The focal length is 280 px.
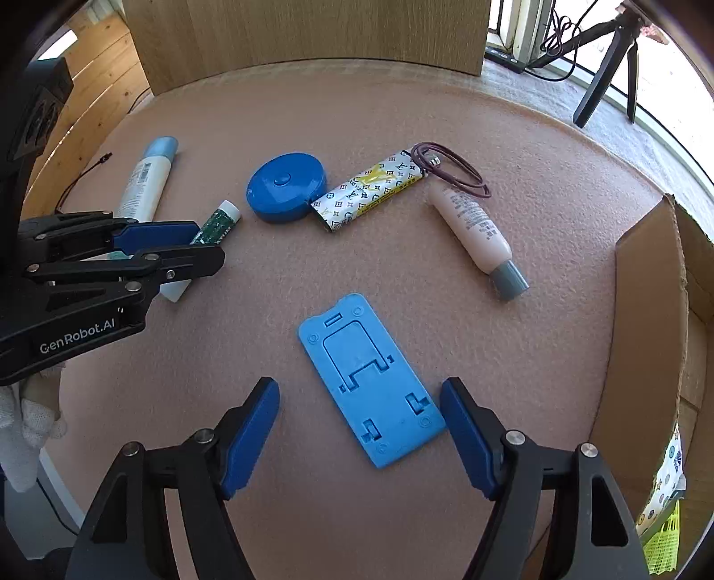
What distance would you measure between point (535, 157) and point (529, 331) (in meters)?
0.135

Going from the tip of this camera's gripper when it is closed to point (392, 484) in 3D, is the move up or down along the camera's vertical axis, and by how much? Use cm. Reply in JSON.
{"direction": "down", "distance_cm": 4.5}

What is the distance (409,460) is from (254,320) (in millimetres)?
105

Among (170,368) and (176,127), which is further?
(176,127)

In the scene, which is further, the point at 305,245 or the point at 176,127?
the point at 176,127

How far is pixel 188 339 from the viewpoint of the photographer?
141 millimetres

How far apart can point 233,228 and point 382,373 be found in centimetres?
12.7

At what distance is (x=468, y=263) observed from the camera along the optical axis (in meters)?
0.134

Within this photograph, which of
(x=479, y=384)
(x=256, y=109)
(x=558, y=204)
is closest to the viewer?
(x=479, y=384)

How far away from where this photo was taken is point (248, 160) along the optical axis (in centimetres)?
17.5

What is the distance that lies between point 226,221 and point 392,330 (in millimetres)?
116

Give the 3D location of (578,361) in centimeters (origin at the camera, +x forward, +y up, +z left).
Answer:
(11.3, -2.8, -12.0)

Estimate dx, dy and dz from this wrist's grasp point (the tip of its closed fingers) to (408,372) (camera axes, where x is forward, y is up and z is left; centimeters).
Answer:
(-1.1, 0.9, -2.1)

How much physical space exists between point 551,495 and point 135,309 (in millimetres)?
211

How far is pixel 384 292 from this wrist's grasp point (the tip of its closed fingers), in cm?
4.7

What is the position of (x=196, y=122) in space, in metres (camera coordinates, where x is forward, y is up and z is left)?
(0.212, 0.207, 0.179)

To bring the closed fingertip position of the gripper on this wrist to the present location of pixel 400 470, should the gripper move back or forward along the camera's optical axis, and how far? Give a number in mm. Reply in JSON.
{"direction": "back", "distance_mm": 18}

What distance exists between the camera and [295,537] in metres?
0.105

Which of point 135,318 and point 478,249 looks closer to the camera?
point 135,318

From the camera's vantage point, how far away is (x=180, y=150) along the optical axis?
199mm

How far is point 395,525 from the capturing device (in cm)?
10.3

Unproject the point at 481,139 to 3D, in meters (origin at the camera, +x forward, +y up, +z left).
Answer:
(0.158, 0.124, -0.089)

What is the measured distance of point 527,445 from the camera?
66 mm

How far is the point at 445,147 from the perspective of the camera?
14.9cm

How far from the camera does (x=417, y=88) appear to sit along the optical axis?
0.182m

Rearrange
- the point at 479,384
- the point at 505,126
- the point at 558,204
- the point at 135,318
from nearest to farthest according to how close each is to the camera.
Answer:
1. the point at 135,318
2. the point at 479,384
3. the point at 558,204
4. the point at 505,126

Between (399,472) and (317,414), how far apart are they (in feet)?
0.157
